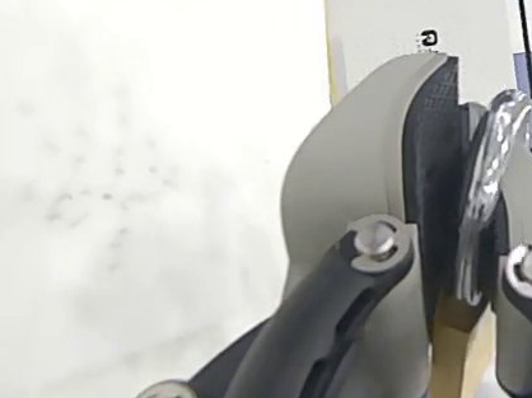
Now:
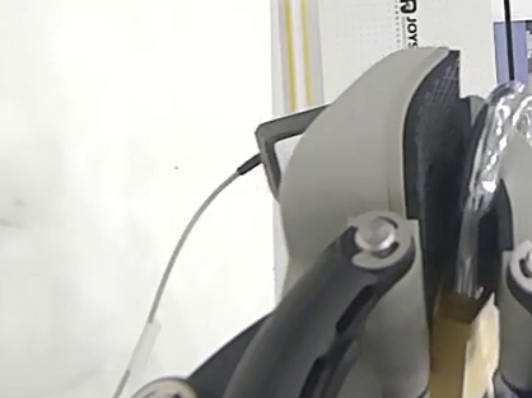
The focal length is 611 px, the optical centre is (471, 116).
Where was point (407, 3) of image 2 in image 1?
[428, 35]
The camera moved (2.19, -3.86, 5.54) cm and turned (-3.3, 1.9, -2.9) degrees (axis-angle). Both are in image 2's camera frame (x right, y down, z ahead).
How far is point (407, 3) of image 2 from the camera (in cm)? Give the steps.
Same point in image 1: (428, 35)
Lens distortion: small
Corrected for the turn = (428, 35) rotated by (3.3, -1.9, 2.9) degrees = (412, -4)
Disparity in y = -4 - 3 = -7 px, too small to triangulate
Estimated depth ≈ 345.3 cm
